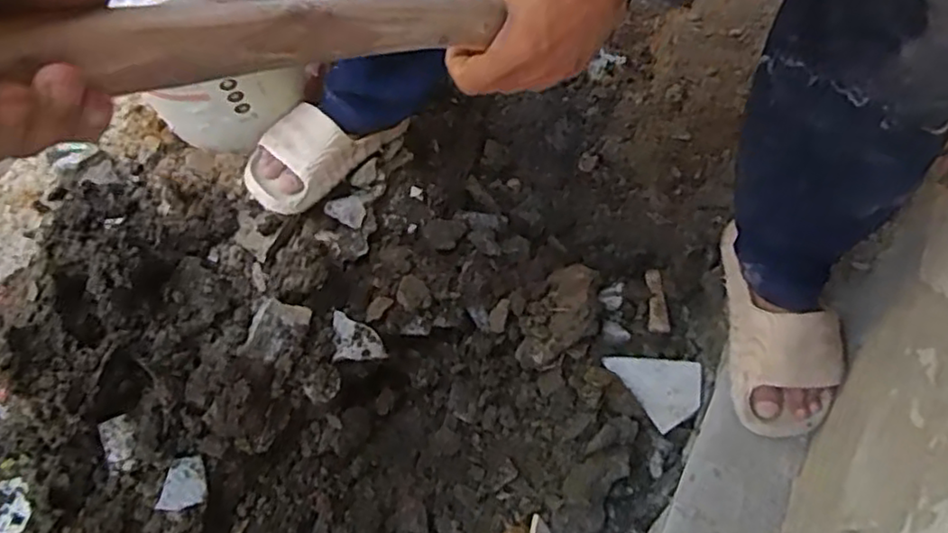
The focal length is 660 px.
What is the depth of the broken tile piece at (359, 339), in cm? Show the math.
Edges: (332, 356), (387, 356)
Real size ≈ 7.6 cm
Size in the image = 387 - 332 = 55 px
Distance = focal length * real size / size in the image = 660 * 7.6 / 55 = 91.2 cm
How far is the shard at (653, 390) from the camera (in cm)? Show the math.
Edges: (604, 366), (701, 366)
Real size ≈ 13.1 cm
Size in the image = 701 - 604 = 97 px
Distance = focal length * real size / size in the image = 660 * 13.1 / 97 = 89.1 cm
